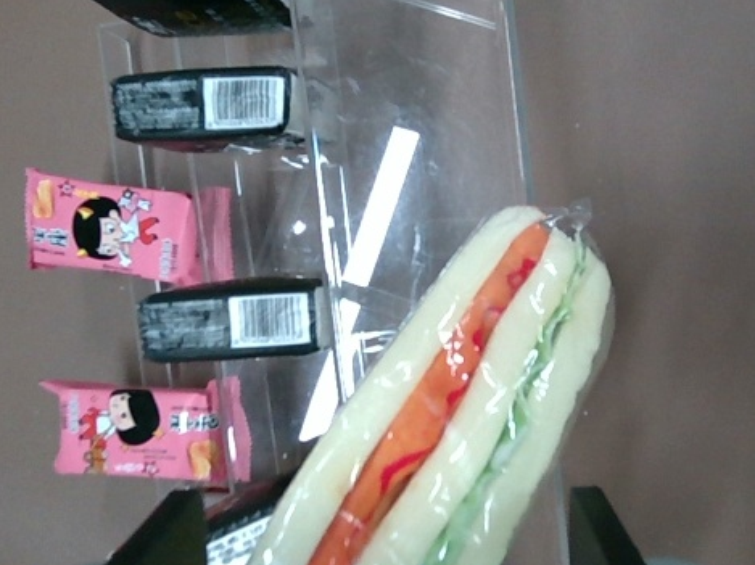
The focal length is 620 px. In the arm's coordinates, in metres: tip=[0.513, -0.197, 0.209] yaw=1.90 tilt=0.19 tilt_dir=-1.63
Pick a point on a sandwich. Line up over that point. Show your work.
Sandwich: pixel (457, 425)
Spot straight below the gripper: (393, 494)
Offset right in the picture ≈ 0.016 m
Offset up in the picture ≈ 0.016 m
Picture right, in the arm's axes = (cos(yaw), sin(yaw)) = (cos(1.90), sin(1.90)) = (-0.323, 0.946)
Picture up, in the arm's axes = (-sin(yaw), cos(yaw)) = (-0.946, -0.323)
Move = offset right × picture right + offset up × picture up = 0.016 × (-0.323, 0.946) + 0.016 × (-0.946, -0.323) = (-0.020, 0.010) m
Goal = tip + move = (0.513, -0.197) + (-0.020, 0.010) = (0.493, -0.187) m
Length of the move = √((-0.020)² + 0.010²) = 0.022 m
Lined up to begin with (within 0.02 m)? 0.022 ≥ 0.02, so no
